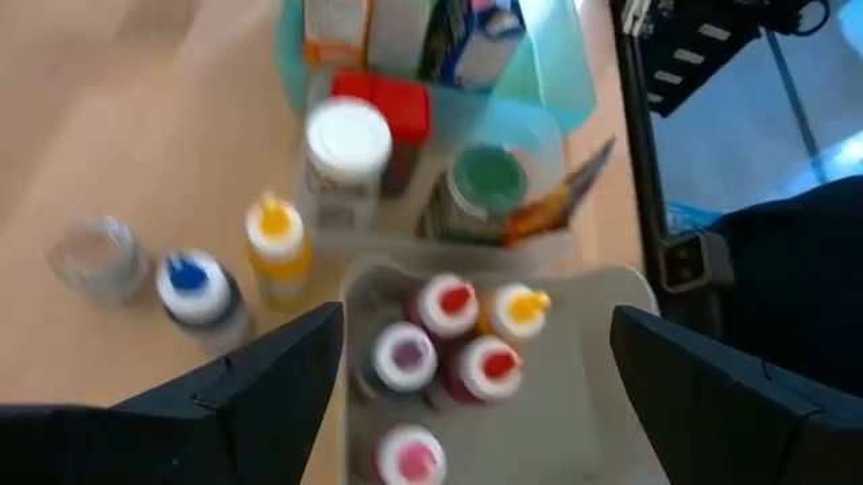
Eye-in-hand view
From the fingertips, how would one move along the gripper's axes to arrive at the small bottles at pixel column 486, row 369? In inches, please.
Right: 0.6 inches, then down: 2.9 inches, then forward: 3.3 inches.
Distance the end effector must still advance to draw even with the yellow-capped bottle at pixel column 275, row 241? In inches, please.
4.1 inches.
How far apart are the jaw tips and the blue-capped bottle at pixel column 196, row 288? In inches, please.
5.7 inches.
Where does the yellow-capped bottle at pixel column 275, row 241 sit, left or right, with respect to the gripper?
Left.
